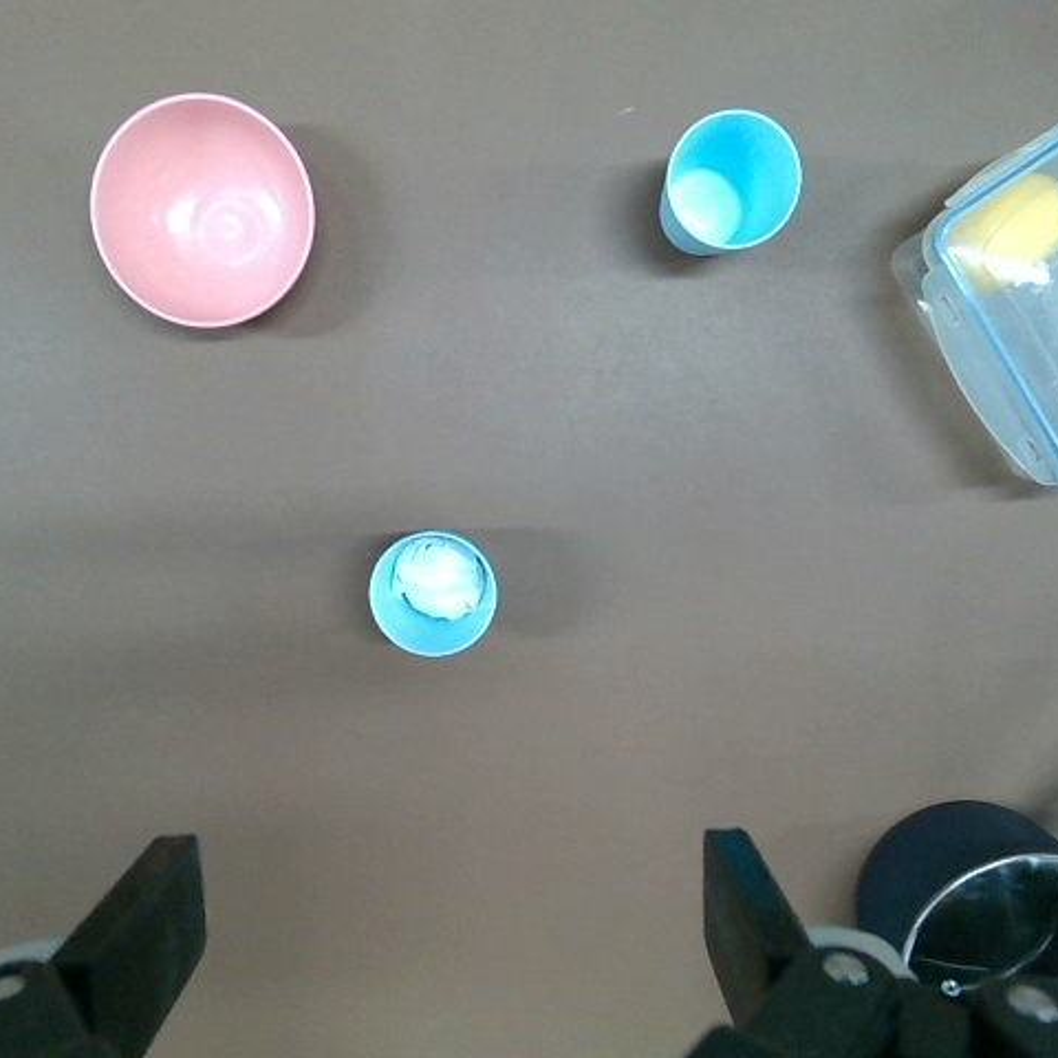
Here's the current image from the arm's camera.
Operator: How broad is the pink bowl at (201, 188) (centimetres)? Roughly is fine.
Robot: 13 cm
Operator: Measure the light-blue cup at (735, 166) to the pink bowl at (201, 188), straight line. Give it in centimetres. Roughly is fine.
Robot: 34 cm
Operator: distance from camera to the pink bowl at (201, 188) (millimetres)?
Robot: 544 mm
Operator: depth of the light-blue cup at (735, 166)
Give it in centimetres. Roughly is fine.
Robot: 53 cm
